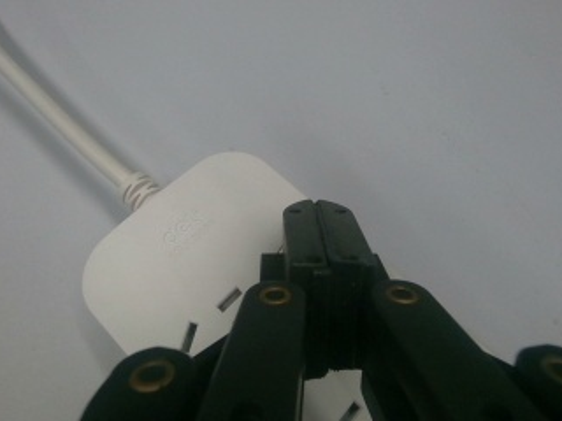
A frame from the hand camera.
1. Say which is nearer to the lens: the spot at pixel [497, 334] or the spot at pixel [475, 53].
The spot at pixel [497, 334].
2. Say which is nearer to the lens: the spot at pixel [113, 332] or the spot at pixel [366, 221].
The spot at pixel [113, 332].
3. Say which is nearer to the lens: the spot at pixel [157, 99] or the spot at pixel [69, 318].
The spot at pixel [69, 318].
